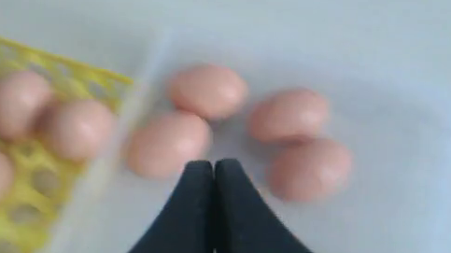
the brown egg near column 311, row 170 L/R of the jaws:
right
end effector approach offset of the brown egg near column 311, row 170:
0.15 metres
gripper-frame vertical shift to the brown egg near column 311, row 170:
down by 0.09 metres
